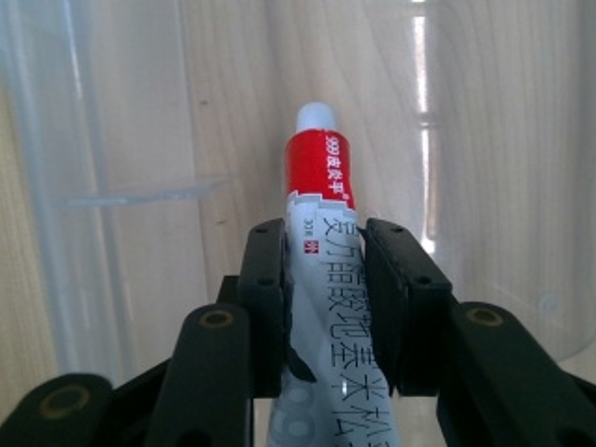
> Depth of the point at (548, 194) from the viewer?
16.9 cm
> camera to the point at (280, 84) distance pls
15.3 cm
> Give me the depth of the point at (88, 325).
16.2 cm
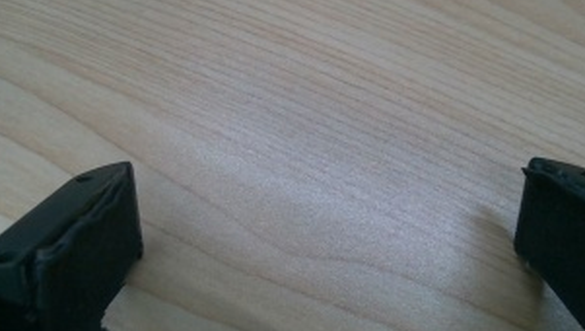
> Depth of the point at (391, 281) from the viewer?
9.5 cm
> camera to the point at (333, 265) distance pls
9.6 cm
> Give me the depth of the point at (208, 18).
12.9 cm
